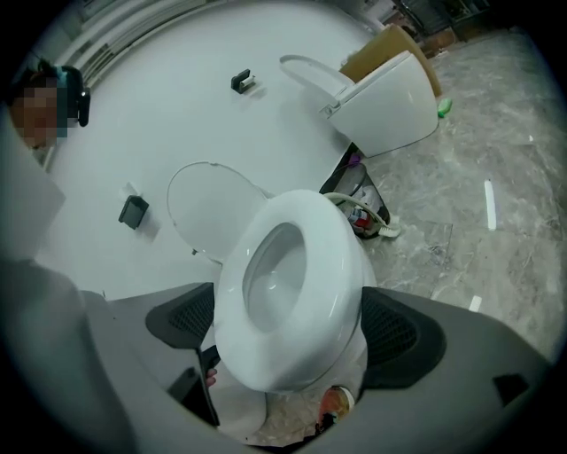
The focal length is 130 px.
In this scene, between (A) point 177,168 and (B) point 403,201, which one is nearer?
(B) point 403,201

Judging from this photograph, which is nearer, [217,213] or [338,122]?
[217,213]

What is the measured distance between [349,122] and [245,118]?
2.303ft

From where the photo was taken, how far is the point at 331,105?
0.662 metres

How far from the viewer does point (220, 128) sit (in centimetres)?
72.4

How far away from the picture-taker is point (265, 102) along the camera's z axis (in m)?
0.793

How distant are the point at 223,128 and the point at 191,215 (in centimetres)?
63.8

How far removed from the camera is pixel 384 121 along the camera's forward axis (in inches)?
22.19

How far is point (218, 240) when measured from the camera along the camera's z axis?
1.640 ft

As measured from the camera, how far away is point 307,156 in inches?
37.18

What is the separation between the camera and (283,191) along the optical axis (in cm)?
91.2

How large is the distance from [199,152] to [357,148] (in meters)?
1.310

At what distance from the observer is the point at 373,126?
0.638 meters

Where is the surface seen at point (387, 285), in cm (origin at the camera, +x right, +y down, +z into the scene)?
(35.0, 21.6, 36.1)

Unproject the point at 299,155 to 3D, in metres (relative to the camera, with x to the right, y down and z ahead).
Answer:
(0.108, -0.484, 0.921)

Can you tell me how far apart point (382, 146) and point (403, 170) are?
298mm

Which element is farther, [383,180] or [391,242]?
[383,180]
